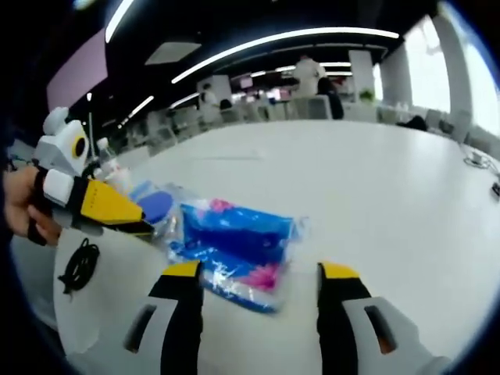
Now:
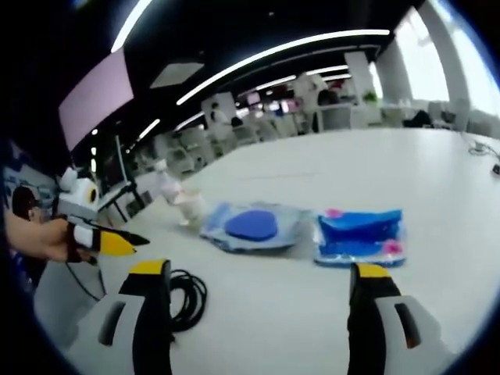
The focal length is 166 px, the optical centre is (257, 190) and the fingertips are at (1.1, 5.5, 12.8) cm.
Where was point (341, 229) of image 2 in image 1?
[204, 228]
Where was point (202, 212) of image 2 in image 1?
[124, 189]
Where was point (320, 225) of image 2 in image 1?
[183, 218]
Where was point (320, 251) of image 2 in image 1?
[172, 248]
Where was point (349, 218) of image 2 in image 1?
[232, 216]
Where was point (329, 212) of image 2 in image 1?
[213, 204]
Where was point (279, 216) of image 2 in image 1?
[176, 200]
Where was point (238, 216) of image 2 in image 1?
[149, 196]
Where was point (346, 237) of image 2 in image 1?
[210, 241]
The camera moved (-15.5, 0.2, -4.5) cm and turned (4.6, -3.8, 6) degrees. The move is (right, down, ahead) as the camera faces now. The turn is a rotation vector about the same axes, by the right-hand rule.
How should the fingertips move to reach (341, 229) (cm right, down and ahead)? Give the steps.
Same point in image 1: (204, 228)
Lens distortion: too large to triangulate
Estimated depth: about 20.5 cm
Right of the camera: about 11.5 cm
Down from the camera: about 5.4 cm
Offset = (right, down, depth) - fingertips = (11.5, 5.4, 20.5) - (1.1, 5.5, 12.8) = (10.4, -0.1, 7.7) cm
Would closing now pinch that exact spot? no
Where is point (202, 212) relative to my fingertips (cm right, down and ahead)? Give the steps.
Same point in image 1: (124, 189)
Lens distortion: too large to triangulate
Estimated depth: about 35.0 cm
Right of the camera: about -12.2 cm
Down from the camera: about 5.0 cm
Offset = (right, down, depth) - fingertips = (-12.2, 5.0, 35.0) - (1.1, 5.5, 12.8) = (-13.3, -0.5, 22.2) cm
Would closing now pinch that exact spot? no
